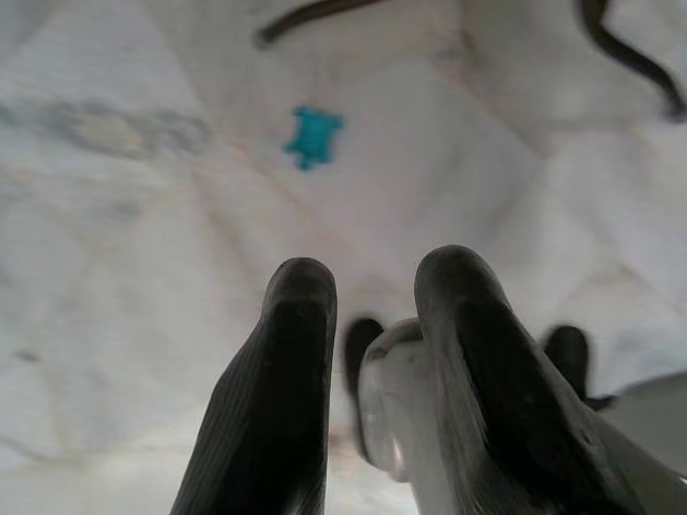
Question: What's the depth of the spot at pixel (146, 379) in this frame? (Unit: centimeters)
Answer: 63.4

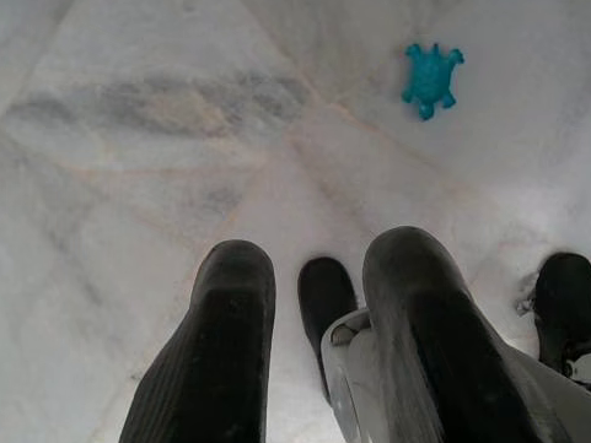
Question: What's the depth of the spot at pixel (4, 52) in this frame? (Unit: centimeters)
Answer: 62.9

